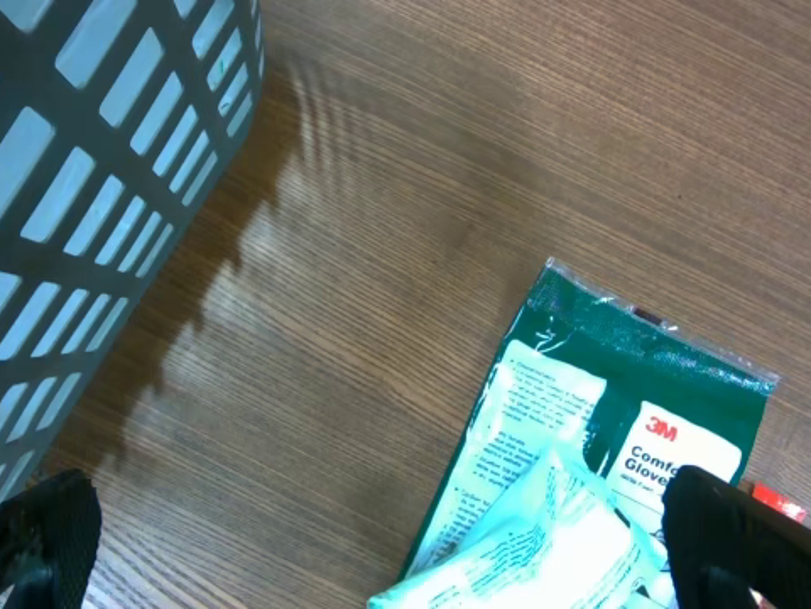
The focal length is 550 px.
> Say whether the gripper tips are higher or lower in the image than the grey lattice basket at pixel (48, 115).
lower
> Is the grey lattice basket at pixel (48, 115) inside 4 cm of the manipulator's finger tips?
no
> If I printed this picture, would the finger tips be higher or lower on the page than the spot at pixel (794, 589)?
higher
